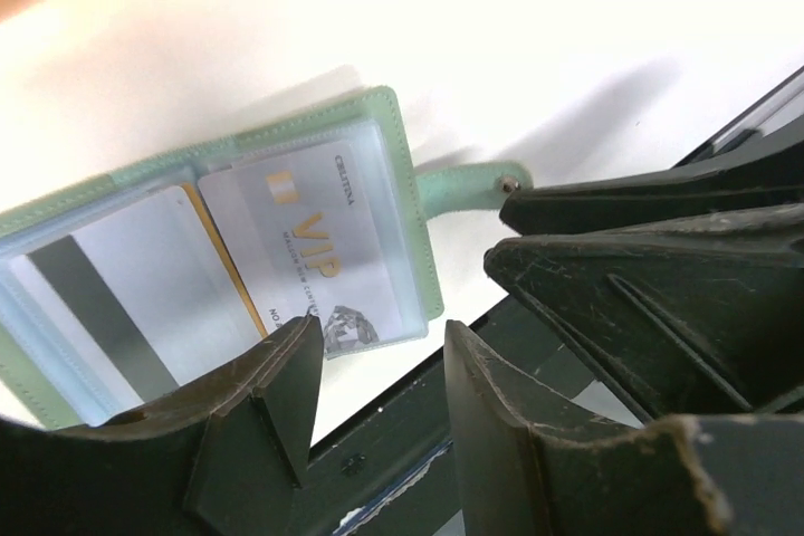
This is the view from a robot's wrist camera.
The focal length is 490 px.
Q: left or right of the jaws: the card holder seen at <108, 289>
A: Horizontally, the card holder seen at <108, 289> is offset from the gripper to the left.
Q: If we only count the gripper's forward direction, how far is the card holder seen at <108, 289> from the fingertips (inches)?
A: The approach-axis offset between the TCP and the card holder seen at <108, 289> is 0.6 inches.
